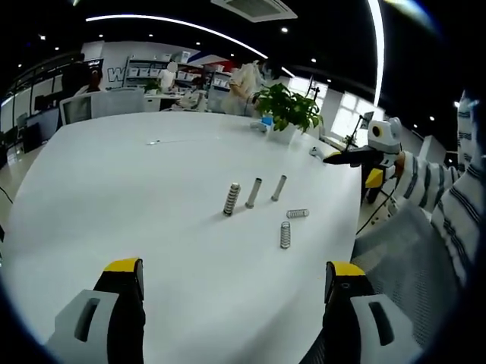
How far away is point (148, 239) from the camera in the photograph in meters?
0.18

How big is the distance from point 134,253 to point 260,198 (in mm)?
257

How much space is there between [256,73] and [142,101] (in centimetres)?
114.4

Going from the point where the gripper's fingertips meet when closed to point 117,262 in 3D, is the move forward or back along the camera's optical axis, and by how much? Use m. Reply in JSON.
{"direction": "back", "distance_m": 0.041}

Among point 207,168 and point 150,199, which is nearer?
point 150,199

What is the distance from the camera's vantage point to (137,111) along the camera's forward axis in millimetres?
949

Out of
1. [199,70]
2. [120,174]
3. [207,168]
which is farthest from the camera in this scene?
[199,70]

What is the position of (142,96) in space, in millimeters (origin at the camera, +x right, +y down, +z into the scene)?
(-748, -717, 934)

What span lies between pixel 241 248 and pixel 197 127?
64.4 centimetres

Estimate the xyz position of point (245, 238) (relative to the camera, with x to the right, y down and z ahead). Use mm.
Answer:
(10, 74, 232)

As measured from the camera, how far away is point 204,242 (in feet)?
0.68

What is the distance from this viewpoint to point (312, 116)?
0.74m

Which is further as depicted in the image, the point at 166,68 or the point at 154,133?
the point at 166,68

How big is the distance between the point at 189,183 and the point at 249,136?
22.28 inches

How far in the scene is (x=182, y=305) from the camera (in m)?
0.13

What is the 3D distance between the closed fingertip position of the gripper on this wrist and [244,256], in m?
0.10

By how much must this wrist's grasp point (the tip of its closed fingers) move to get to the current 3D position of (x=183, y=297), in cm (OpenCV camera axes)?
(-6.1, 5.7, 2.0)

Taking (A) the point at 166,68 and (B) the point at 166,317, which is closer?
(B) the point at 166,317

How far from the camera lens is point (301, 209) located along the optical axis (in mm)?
313

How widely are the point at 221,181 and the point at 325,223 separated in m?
0.25

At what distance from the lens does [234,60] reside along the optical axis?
4.74 m

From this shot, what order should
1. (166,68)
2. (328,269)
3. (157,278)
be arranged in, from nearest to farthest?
(328,269) → (157,278) → (166,68)

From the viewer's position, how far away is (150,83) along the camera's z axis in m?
2.49

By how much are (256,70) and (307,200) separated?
63.64 inches

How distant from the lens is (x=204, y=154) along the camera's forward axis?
0.45m

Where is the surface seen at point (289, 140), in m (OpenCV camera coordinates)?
(0.299, -0.287, 0.878)

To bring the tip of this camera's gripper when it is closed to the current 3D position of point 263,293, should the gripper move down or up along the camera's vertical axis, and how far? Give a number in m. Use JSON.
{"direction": "down", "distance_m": 0.067}
